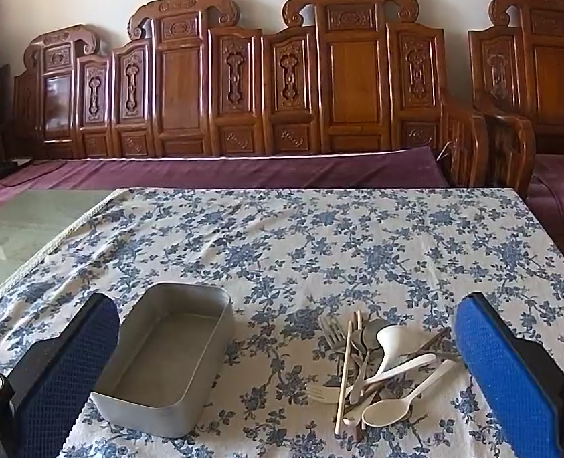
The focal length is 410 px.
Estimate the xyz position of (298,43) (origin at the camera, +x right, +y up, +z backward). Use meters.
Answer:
(0.061, 0.707, -1.461)

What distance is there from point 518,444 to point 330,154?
4.952 ft

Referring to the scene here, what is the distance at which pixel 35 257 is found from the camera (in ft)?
2.403

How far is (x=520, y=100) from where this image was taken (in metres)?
1.316

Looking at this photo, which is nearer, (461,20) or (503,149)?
(503,149)

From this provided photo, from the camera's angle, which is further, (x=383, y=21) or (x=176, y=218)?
(x=383, y=21)

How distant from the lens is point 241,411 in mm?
417

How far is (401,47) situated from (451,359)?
1270 mm

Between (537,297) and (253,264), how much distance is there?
452 mm

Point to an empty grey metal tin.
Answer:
(165, 355)

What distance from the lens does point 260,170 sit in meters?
1.405

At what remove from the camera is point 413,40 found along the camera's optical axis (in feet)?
4.451

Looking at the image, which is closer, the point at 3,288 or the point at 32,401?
the point at 32,401

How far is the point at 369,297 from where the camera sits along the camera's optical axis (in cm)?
57.7

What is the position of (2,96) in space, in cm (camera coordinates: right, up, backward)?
(-156.8, 68.9, -182.2)

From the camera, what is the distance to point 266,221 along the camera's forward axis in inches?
32.00

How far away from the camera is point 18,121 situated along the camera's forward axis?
1.838 metres

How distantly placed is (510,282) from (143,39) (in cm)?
166.9
